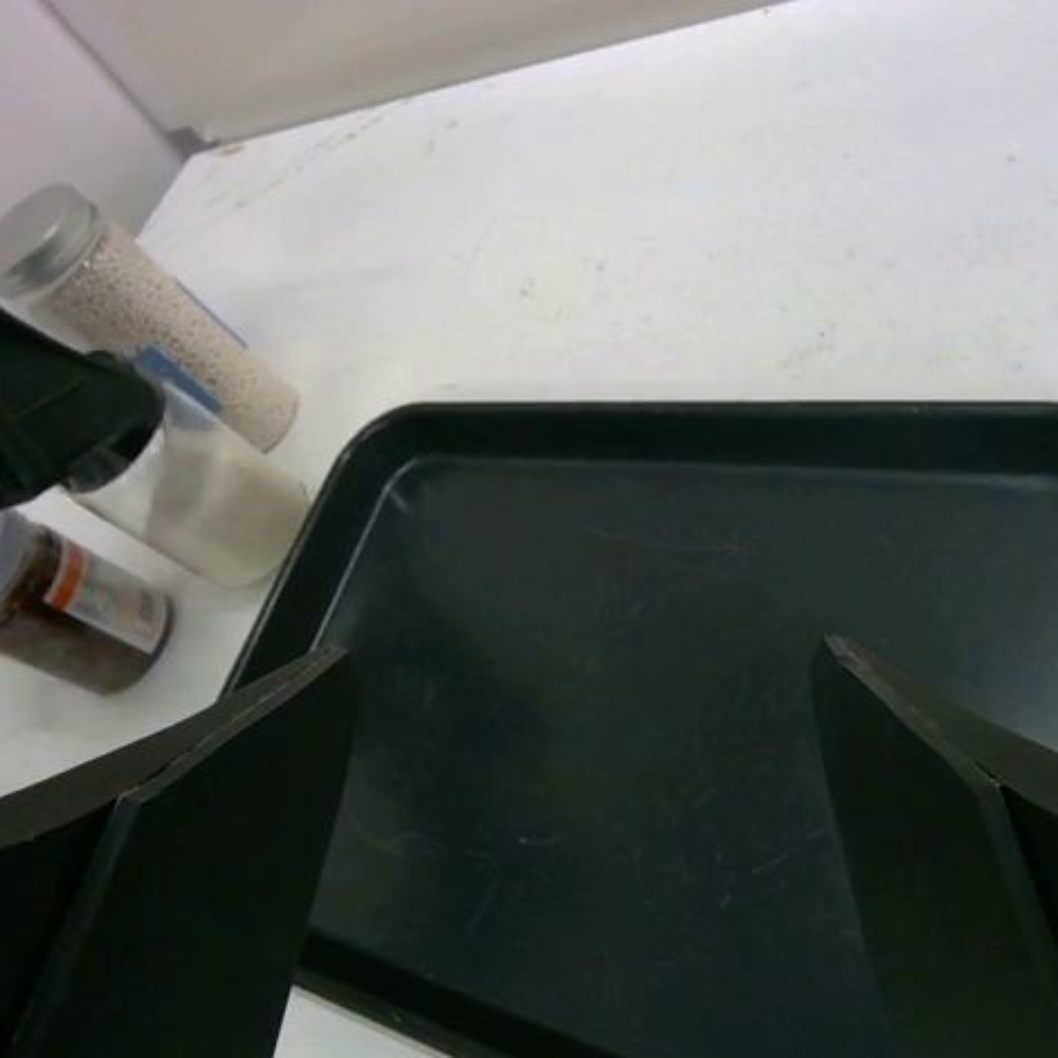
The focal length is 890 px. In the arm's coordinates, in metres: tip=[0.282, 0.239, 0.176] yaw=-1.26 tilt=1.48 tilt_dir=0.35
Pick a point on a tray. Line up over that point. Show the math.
Tray: at (744, 418)
Spot straight below the gripper: (808, 878)
Offset right in the image ≈ 0.003 m
Offset up in the image ≈ 0.163 m
Image right, in the arm's axes = (cos(yaw), sin(yaw)) = (cos(-1.26), sin(-1.26)) = (0.306, -0.952)
Image up, in the arm's axes = (-sin(yaw), cos(yaw)) = (0.952, 0.306)
Move = offset right · image right + offset up · image up = 0.003 · (0.306, -0.952) + 0.163 · (0.952, 0.306) = (0.156, 0.047) m
Goal = tip + move = (0.282, 0.239) + (0.156, 0.047) = (0.438, 0.286) m
Length of the move = √(0.156² + 0.047²) = 0.163 m
Already lined up (within 0.02 m)? 0.163 ≥ 0.02, so no
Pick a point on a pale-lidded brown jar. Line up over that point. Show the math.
Pale-lidded brown jar: at (37, 596)
Spot straight below the gripper: (808, 878)
Offset right in the image ≈ -0.306 m
Offset up in the image ≈ 0.133 m
Image right, in the arm's axes = (cos(yaw), sin(yaw)) = (cos(-1.26), sin(-1.26)) = (0.306, -0.952)
Image up, in the arm's axes = (-sin(yaw), cos(yaw)) = (0.952, 0.306)
Move = offset right · image right + offset up · image up = -0.306 · (0.306, -0.952) + 0.133 · (0.952, 0.306) = (0.033, 0.332) m
Goal = tip + move = (0.282, 0.239) + (0.033, 0.332) = (0.315, 0.571) m
Length of the move = √(0.033² + 0.332²) = 0.334 m
Already lined up (within 0.02 m)? 0.334 ≥ 0.02, so no
